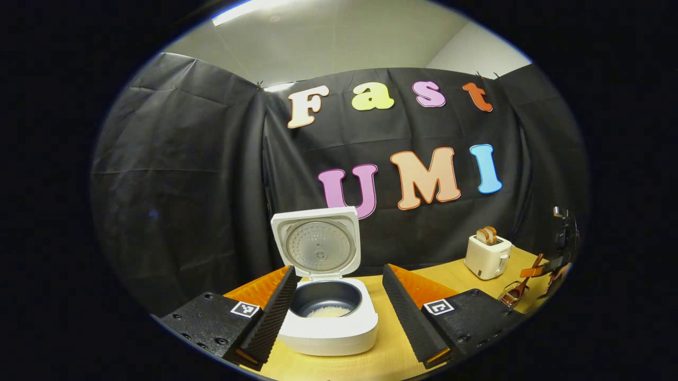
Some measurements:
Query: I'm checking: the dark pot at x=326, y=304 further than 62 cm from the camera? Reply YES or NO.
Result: NO
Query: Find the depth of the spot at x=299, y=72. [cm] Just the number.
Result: 84.8
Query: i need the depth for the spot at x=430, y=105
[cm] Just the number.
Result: 66.1
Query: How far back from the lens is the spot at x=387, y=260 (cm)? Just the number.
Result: 74.3
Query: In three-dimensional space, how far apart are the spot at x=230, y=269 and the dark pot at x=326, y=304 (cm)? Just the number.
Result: 41.0
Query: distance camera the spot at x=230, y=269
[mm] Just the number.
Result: 517
